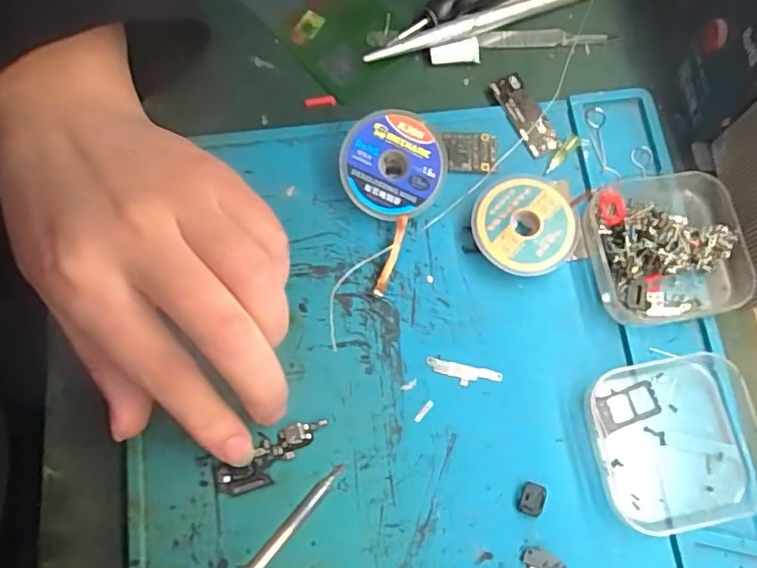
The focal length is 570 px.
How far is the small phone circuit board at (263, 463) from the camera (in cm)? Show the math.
Edges: (216, 490), (327, 422)
Real size ≈ 5.2 cm
Size in pixels = √((327 − 216)² + (490 − 422)²) = 130 px
Distance = focal length × real size ÷ size in pixels = 570 × 5.2 ÷ 130 = 22.8 cm
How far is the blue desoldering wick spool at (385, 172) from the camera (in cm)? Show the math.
Edges: (392, 110), (392, 221)
Real size ≈ 4.9 cm
Size in pixels = 221 − 110 = 111 px
Distance = focal length × real size ÷ size in pixels = 570 × 4.9 ÷ 111 = 25.2 cm
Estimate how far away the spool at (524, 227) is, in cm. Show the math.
Edges: (470, 227), (577, 227)
Real size ≈ 4.7 cm
Size in pixels = 577 − 470 = 107 px
Distance = focal length × real size ÷ size in pixels = 570 × 4.7 ÷ 107 = 25.0 cm
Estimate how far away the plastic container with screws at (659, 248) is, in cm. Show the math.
Edges: (586, 248), (746, 248)
Real size ≈ 6.9 cm
Size in pixels = 746 − 586 = 160 px
Distance = focal length × real size ÷ size in pixels = 570 × 6.9 ÷ 160 = 24.6 cm
